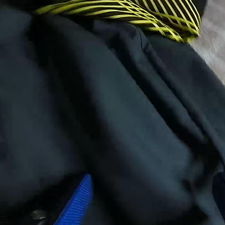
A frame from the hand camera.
### Is point column 208, row 196 further away from the camera than point column 202, row 67? Return JSON.
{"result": false}

### nearer the camera? point column 100, row 2 or point column 67, row 168
Return JSON.
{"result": "point column 67, row 168"}

### Say the depth of point column 171, row 34. Give it in mm. Return JSON.
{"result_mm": 151}

### Is it point column 34, row 110 or point column 201, row 212 that's farther from the camera? Return JSON.
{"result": "point column 34, row 110"}

### In the actual world, point column 171, row 34 is how far from point column 202, row 67 in mm? Return JSON.
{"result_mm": 38}

### How far is it from point column 100, row 2 over to point column 67, row 168 in mm? Return JSON.
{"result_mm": 124}

### I'd like to know the distance between point column 208, row 196 and point column 34, row 110. Give it in mm. Return JSON.
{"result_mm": 125}

